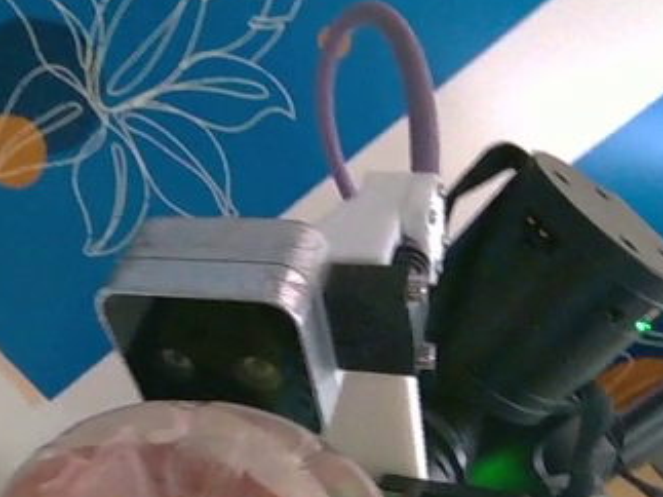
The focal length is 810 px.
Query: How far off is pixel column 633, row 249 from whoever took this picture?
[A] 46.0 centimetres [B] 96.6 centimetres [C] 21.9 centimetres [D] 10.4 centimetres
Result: C
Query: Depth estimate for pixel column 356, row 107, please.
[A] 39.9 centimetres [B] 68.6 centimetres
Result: B
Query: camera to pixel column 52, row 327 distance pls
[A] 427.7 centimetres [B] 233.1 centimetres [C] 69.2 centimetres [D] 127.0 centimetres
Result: C
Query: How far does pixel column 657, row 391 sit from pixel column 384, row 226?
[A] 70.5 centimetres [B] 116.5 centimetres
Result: A
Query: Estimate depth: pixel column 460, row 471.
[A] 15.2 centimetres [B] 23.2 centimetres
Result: B
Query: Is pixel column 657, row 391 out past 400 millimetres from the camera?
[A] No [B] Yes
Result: B
